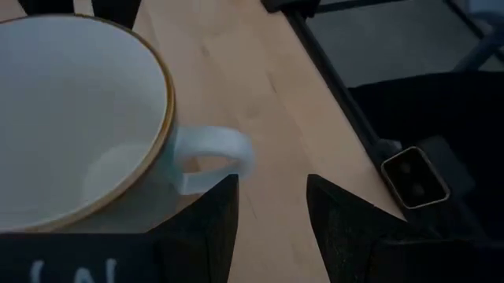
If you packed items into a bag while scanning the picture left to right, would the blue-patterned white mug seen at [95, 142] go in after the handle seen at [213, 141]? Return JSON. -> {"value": "no"}
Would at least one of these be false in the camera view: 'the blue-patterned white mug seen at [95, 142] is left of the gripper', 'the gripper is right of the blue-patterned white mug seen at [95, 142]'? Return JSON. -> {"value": "no"}
